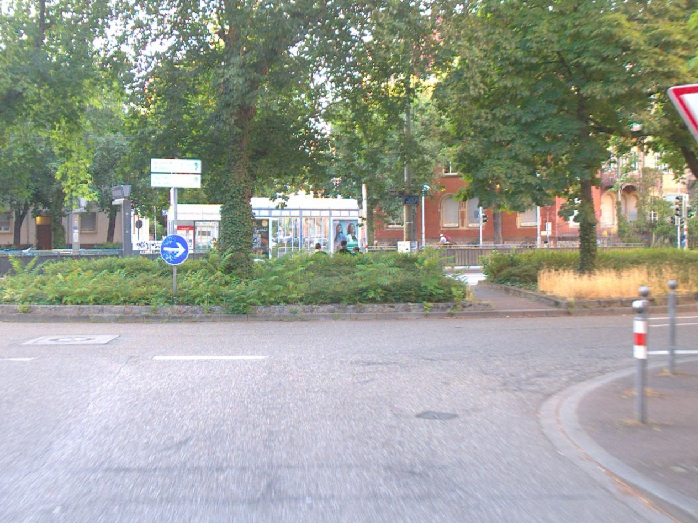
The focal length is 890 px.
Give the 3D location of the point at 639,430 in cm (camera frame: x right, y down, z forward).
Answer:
(225, 125, 711)

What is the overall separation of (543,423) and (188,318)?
427 inches

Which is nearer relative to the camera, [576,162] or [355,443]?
[355,443]

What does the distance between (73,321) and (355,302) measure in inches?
219

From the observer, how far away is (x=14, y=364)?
10648mm

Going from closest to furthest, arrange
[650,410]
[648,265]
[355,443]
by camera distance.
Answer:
[355,443] → [650,410] → [648,265]

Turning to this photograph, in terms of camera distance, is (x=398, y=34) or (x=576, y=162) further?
(x=576, y=162)

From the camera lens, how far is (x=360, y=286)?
59.5 feet

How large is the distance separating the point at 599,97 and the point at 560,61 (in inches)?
153

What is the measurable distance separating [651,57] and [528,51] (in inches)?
106

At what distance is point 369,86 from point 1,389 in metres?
16.0

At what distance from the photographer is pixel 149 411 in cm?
763

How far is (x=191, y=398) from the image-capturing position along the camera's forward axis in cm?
837

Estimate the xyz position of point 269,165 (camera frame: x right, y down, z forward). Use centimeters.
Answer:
(-180, -206, 1993)

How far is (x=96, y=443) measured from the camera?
21.3 feet

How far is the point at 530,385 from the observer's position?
30.8 feet

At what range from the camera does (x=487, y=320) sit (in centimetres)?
1657

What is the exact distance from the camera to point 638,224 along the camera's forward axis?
69469 millimetres

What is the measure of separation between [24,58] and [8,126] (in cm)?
376

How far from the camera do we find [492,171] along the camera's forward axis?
19578 mm

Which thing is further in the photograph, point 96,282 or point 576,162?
point 576,162

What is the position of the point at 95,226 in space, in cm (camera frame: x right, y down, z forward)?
(-2061, -273, 7150)

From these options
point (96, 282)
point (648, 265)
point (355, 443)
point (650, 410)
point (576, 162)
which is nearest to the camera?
point (355, 443)
